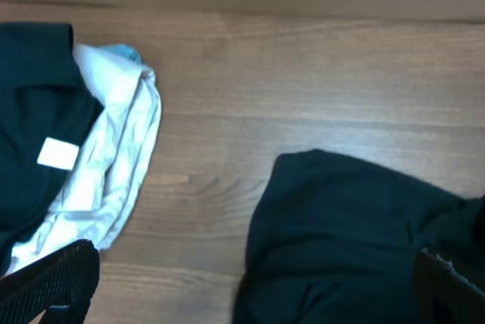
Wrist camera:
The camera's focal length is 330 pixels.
Would moving the gripper left take it toward the cloth @ (348, 217)?
Answer:
No
On screen, must the small white rectangular tag move down or up to reach the cloth @ (348, 217)?
Answer:
Down
Is the garment @ (12, 99) located at a straight-line distance greater than 520 millimetres from the gripper's fingertips?
Answer:
No
Moving the small white rectangular tag toward the cloth @ (348, 217): is that a move to the left or to the right in this view?
Answer:
Right
Would 500 millimetres of travel straight ahead put the fingertips short of the cloth @ (348, 217)?
Answer:
No
Will the fingertips go beyond the small white rectangular tag if the gripper is pushed forward 300 millimetres?
Answer:
Yes
